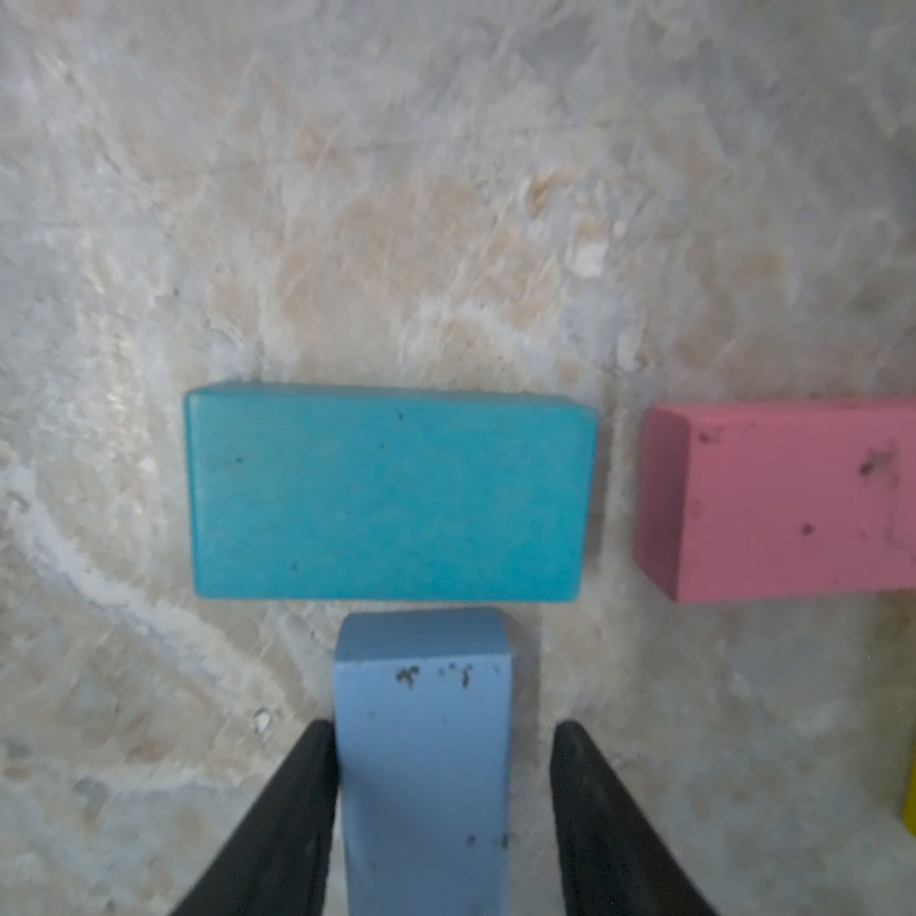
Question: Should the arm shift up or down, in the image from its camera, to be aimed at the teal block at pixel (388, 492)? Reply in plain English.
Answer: In the camera picture, the jaws need to travel toward the teal block at pixel (388, 492) by going up.

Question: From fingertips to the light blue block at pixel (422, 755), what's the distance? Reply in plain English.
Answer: The Euclidean distance from the gripper fingertips to the light blue block at pixel (422, 755) is 12 mm.

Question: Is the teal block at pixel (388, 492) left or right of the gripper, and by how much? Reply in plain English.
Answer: Compared with the fingertips, the teal block at pixel (388, 492) sits off to the side by 10 mm left.

